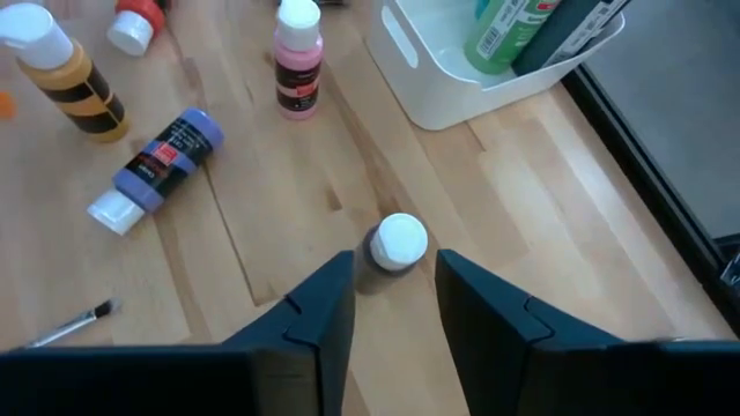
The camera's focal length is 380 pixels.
What horizontal direction, left or right, takes the orange bottle near <54, 62> to the white cap near <399, 242> in this picture? Right
To bring the white cap near <399, 242> over to the orange bottle near <54, 62>, does the robot need to move it down or up in the image? Up
Toward the white cap near <399, 242> in the image: is the pink bottle near <298, 42> moved up or down? Down
If the gripper moves right, does it get farther from the pink bottle near <298, 42>? True or false? True
